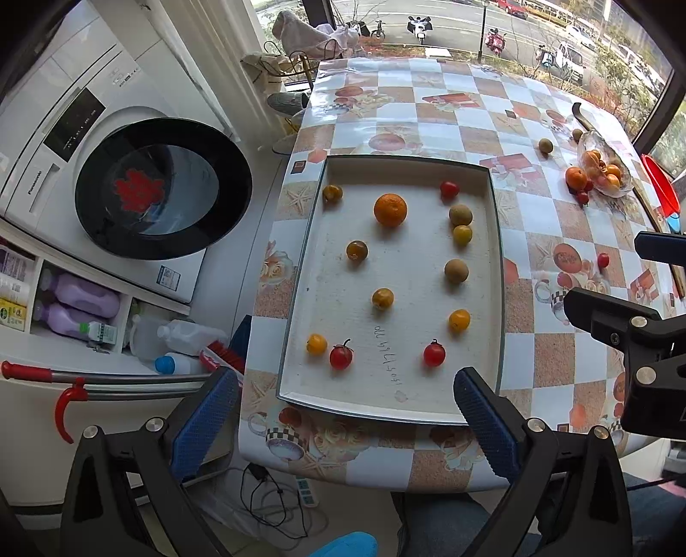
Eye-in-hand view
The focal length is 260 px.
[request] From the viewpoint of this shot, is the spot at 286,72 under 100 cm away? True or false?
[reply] true
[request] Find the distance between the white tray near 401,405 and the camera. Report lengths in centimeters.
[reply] I'd say 24.3 cm.
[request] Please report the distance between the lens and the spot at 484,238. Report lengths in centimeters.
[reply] 27.7 cm from the camera.
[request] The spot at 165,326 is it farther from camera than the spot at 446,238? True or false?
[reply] true
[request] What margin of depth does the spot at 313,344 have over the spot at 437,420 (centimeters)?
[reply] It's 4.8 cm farther away.
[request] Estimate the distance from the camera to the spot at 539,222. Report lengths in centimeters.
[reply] 27.1 cm or so.
